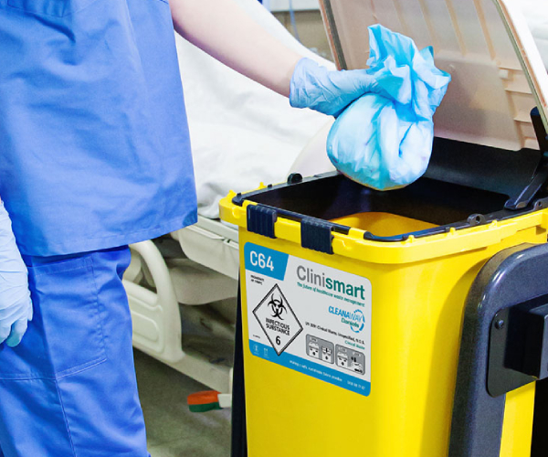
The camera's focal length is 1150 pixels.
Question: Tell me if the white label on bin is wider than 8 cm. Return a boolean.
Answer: True

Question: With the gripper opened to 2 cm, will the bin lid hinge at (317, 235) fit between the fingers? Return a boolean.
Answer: False

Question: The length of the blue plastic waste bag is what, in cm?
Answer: 21 cm.

